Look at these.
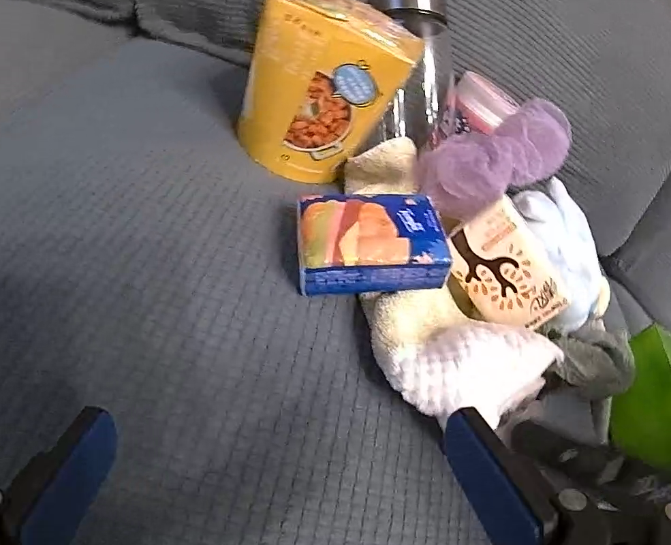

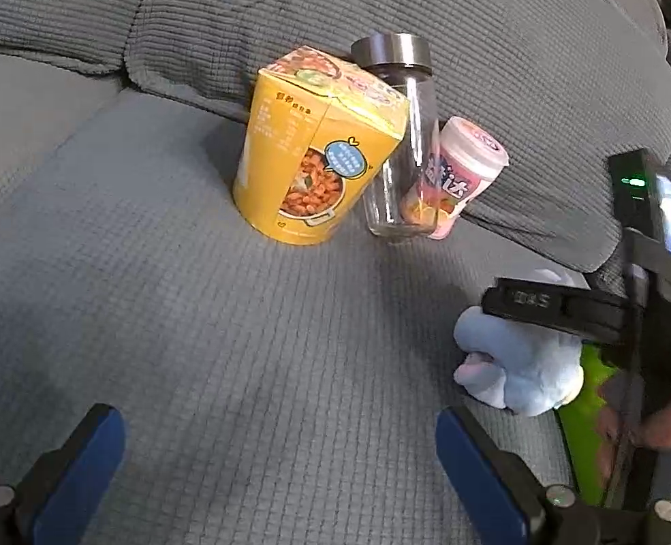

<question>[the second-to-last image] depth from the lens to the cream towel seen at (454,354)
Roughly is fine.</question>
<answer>roughly 7 inches</answer>
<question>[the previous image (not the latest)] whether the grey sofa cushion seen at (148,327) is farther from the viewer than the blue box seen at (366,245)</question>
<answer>no</answer>
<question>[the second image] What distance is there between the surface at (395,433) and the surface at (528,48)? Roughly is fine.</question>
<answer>roughly 15 inches</answer>
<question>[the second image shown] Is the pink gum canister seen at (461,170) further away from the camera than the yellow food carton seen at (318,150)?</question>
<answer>yes</answer>
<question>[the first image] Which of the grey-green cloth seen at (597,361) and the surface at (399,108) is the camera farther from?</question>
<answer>the surface at (399,108)</answer>
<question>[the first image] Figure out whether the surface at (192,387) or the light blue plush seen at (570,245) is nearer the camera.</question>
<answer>the surface at (192,387)</answer>
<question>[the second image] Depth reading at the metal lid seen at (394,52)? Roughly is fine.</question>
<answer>roughly 12 inches</answer>
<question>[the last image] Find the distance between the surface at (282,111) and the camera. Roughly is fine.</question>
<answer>roughly 9 inches</answer>
